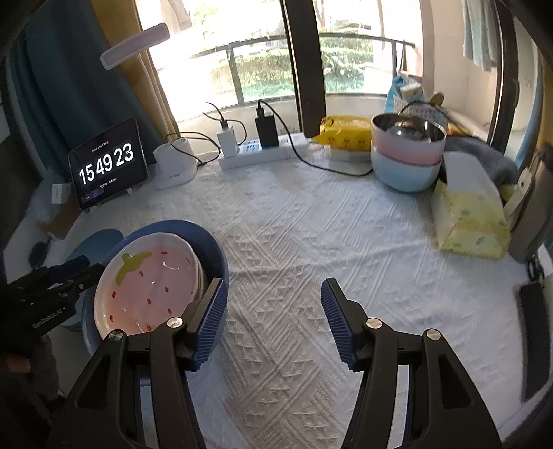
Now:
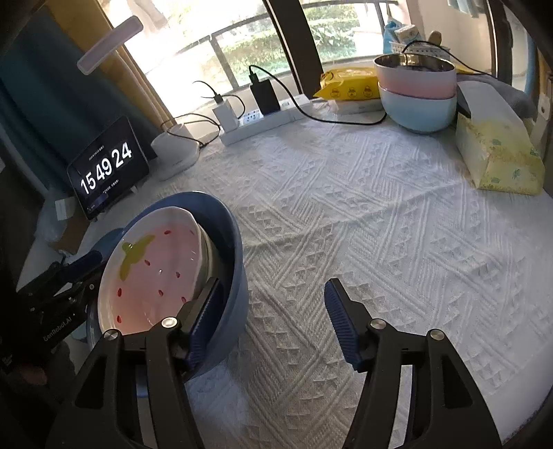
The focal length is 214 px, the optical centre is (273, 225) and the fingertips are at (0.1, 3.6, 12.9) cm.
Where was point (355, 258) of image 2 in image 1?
[317, 296]
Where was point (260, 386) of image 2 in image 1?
[226, 388]
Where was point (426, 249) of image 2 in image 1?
[378, 298]
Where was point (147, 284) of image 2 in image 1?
[139, 292]
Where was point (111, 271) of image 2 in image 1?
[108, 275]
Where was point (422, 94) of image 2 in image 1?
[407, 159]
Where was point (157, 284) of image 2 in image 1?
[147, 293]
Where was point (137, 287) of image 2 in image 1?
[130, 293]
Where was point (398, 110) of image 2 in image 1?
[383, 170]
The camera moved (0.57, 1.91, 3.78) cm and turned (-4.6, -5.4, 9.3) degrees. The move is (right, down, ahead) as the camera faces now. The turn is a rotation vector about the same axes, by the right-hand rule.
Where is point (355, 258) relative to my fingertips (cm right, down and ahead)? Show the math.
Same point in image 1: (317, 296)
Lens distortion: too large to triangulate
Depth ~ 16.8 cm
Right of the camera ~ 6.8 cm
Down from the camera ~ 2.7 cm
Offset = (right, down, depth) - fingertips = (6.8, 2.7, 16.8) - (0.1, 3.6, 12.9) = (6.7, -0.9, 3.9) cm
Between the fingers? no
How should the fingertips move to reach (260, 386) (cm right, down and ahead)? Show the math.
Same point in image 1: (226, 388)
Lens distortion: too large to triangulate
Depth ~ 12.8 cm
Right of the camera ~ -1.0 cm
Down from the camera ~ 12.2 cm
Offset = (right, down, depth) - fingertips = (-1.0, 12.2, 12.8) - (0.1, 3.6, 12.9) = (-1.1, 8.6, -0.1) cm
Between the fingers? no
